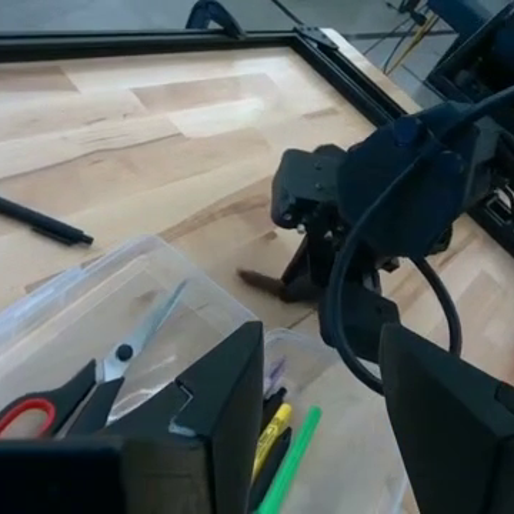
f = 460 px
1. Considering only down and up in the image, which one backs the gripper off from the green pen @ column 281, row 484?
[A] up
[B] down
[A]
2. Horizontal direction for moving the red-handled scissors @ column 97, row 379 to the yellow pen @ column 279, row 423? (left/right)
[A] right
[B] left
[A]
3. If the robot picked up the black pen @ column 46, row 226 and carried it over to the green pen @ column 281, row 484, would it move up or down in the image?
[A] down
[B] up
[A]
